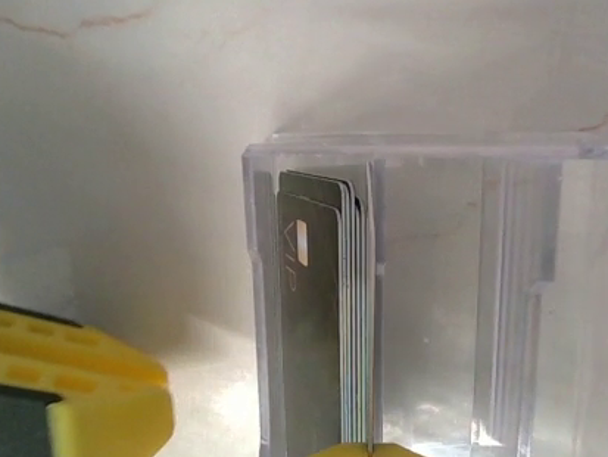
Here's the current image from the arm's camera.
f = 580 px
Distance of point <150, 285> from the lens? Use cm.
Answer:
20.5 cm
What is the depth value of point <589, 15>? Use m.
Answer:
0.138 m
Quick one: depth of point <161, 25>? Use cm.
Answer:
18.8 cm
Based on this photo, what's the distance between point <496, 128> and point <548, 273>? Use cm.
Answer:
4.1 cm
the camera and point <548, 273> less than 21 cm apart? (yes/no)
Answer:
yes
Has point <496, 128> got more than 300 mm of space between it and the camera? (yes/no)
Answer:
no
